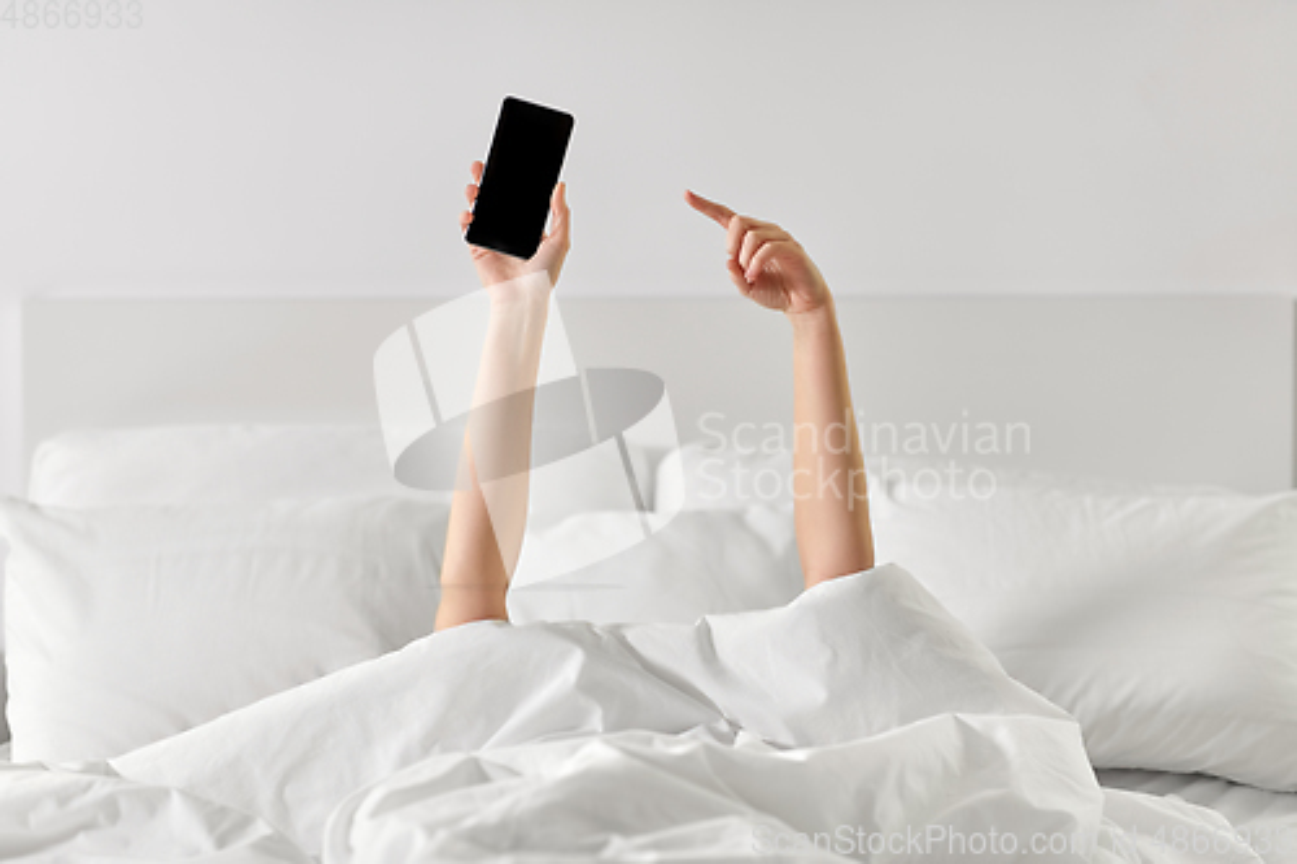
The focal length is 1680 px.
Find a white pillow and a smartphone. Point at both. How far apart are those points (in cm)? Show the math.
White pillow: pixel (278, 470), depth ~ 189.1 cm
Smartphone: pixel (520, 177), depth ~ 160.3 cm
Offset in the image plane ~ 41.0 cm
Depth offset = 189.1 - 160.3 = 28.8 cm
Total distance = sqrt(offset in the image plane**2 + depth offset**2) = sqrt(41.0**2 + 28.8**2) = 50.1 cm
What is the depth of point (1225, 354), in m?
2.101
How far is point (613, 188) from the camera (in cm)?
210.6
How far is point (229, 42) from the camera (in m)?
2.067
